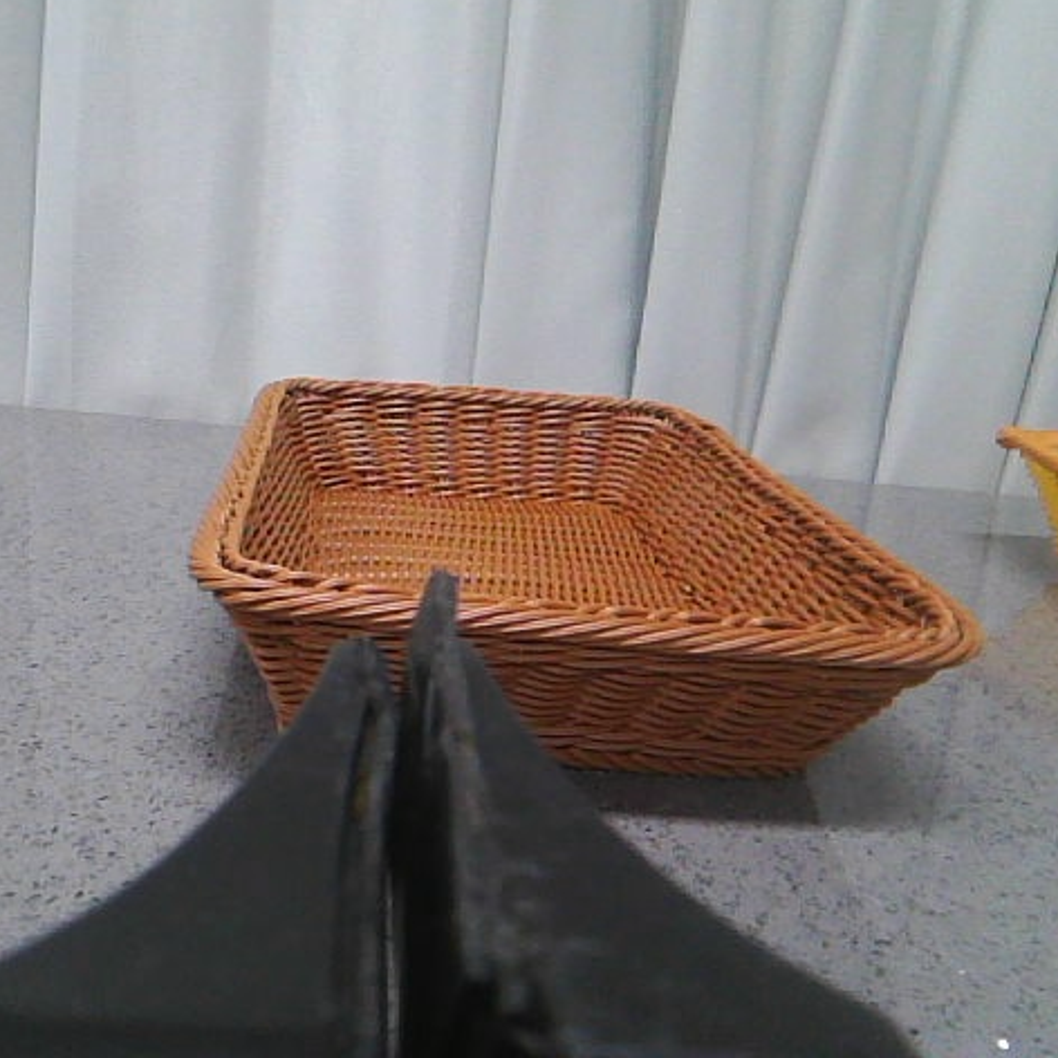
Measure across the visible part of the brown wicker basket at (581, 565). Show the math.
Actual span ≈ 23.9 cm
Edges: (194, 542), (975, 620)
Span in pixels = sqrt((975 - 194)^2 + (620 - 542)^2) = 785 px
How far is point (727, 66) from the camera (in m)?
0.73
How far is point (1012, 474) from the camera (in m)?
0.82
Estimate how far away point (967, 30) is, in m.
0.74
